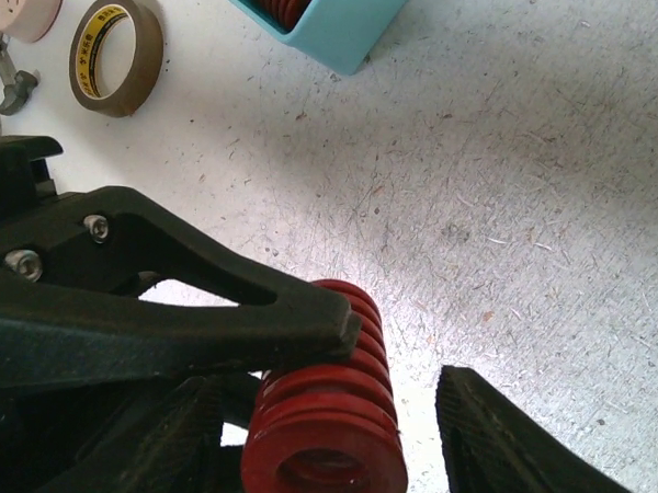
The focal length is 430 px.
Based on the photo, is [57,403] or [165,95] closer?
[57,403]

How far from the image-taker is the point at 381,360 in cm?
9.0

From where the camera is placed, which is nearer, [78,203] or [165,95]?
[78,203]

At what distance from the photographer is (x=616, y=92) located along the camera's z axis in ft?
0.67

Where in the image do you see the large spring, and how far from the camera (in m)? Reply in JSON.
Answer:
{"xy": [324, 423], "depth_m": 0.069}

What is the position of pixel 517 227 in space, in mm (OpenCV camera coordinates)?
(97, -10, 221)

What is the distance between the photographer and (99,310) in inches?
2.73

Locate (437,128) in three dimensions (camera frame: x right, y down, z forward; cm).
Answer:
(6.1, -6.6, 24.1)

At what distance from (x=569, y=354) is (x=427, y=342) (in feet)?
0.23

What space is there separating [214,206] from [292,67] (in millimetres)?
113

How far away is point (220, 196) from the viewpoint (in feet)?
1.02

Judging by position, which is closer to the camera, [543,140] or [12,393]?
[12,393]

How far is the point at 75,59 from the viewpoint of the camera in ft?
1.21

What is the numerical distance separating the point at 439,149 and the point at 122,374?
0.21 m

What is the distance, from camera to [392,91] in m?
0.25

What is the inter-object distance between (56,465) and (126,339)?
0.05m

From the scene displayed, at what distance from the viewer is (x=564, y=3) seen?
0.21 meters

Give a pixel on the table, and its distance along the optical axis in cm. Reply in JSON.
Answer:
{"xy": [497, 182], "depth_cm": 22.6}

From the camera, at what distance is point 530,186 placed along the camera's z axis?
21.9cm
